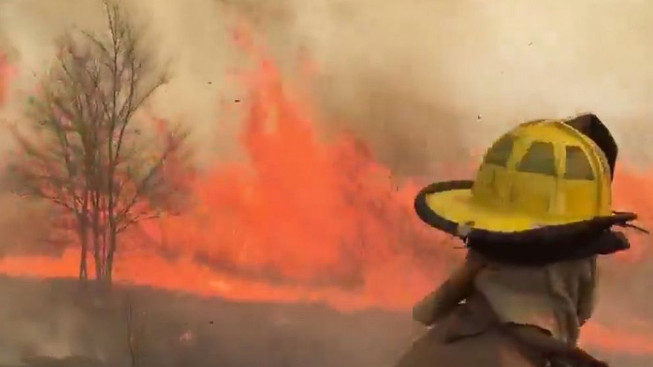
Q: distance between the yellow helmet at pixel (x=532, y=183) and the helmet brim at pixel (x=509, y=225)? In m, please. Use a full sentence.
Going straight from the yellow helmet at pixel (x=532, y=183) to the helmet brim at pixel (x=509, y=225) covers 0.078 metres.

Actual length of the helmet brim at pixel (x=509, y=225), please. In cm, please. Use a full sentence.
The actual length of the helmet brim at pixel (x=509, y=225) is close to 33.7 centimetres.

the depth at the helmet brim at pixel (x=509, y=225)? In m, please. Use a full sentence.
Seen from the camera, the helmet brim at pixel (x=509, y=225) lies at a depth of 2.090 metres.

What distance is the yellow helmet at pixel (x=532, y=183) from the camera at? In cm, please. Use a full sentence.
The distance between the lens and the yellow helmet at pixel (x=532, y=183) is 210.9 centimetres.

